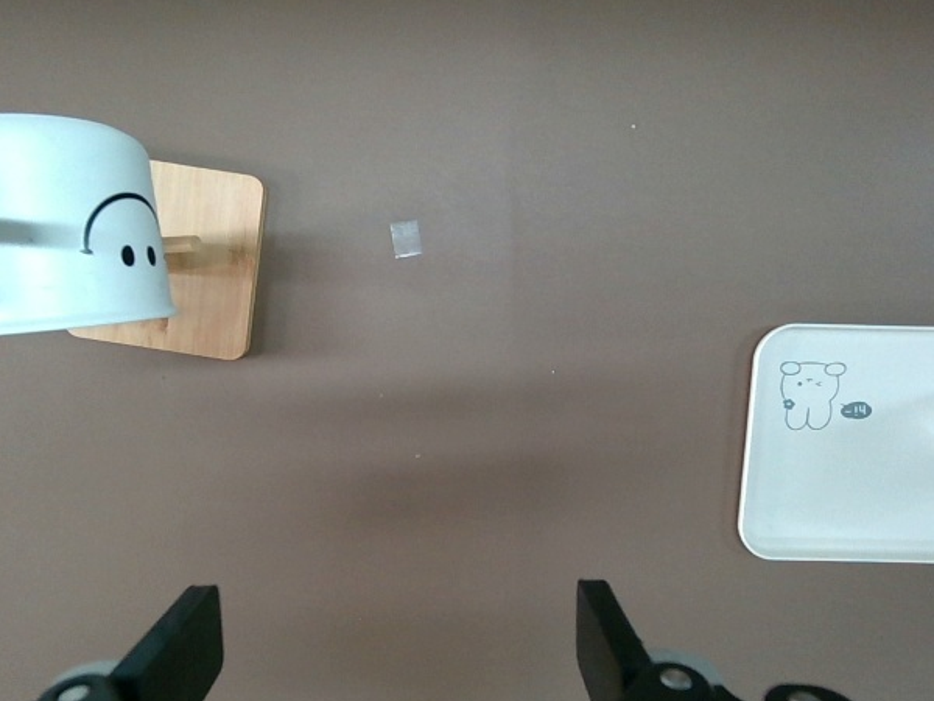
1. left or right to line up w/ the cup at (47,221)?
Left.
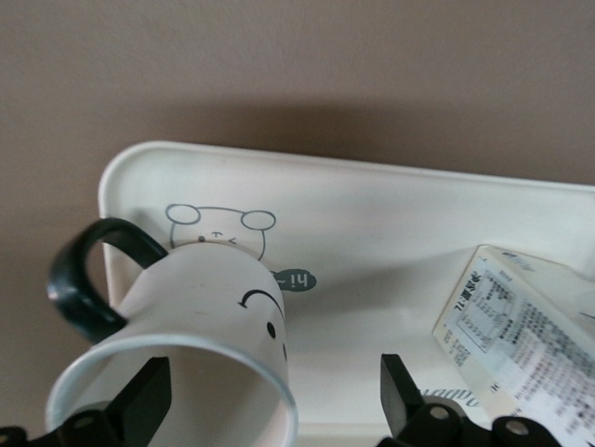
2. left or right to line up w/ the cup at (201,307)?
Left.
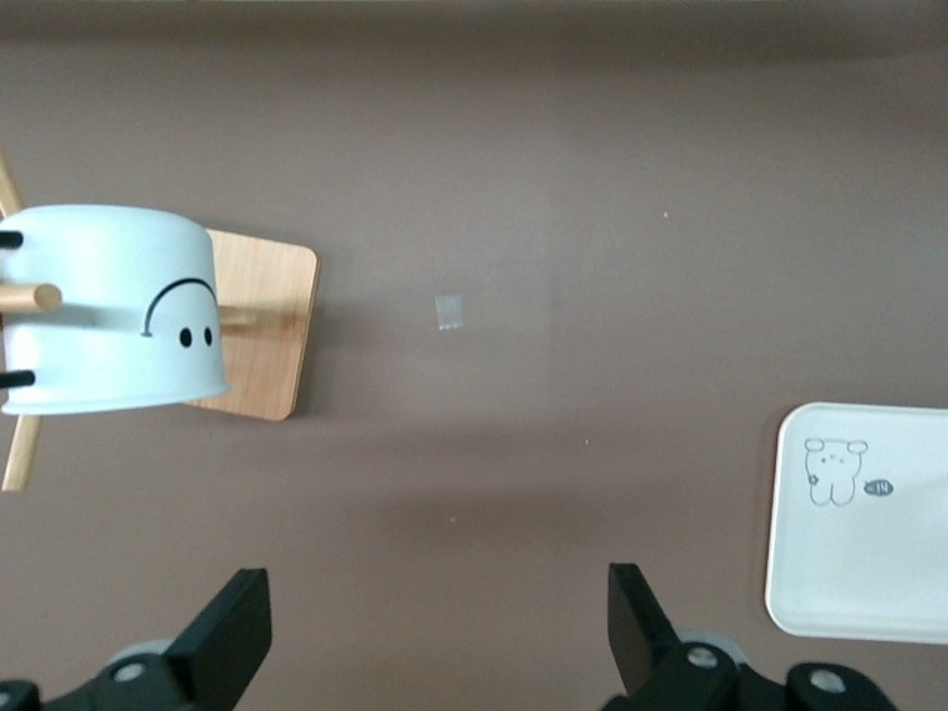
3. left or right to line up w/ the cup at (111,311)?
Left.
